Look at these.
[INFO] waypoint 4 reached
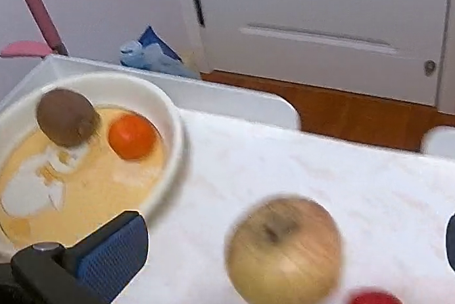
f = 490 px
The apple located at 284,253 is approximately 71 mm in width.
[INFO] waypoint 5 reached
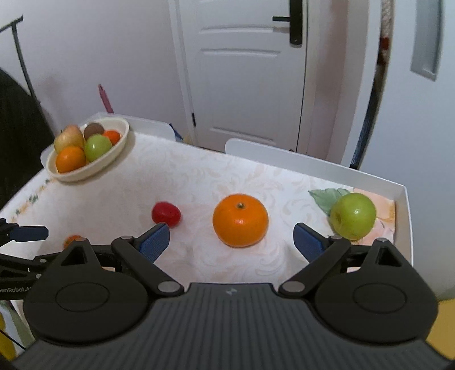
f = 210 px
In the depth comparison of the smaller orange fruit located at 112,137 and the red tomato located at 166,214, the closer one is the red tomato.
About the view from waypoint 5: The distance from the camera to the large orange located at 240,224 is 200 mm.
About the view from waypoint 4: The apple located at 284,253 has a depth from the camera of 266 mm.
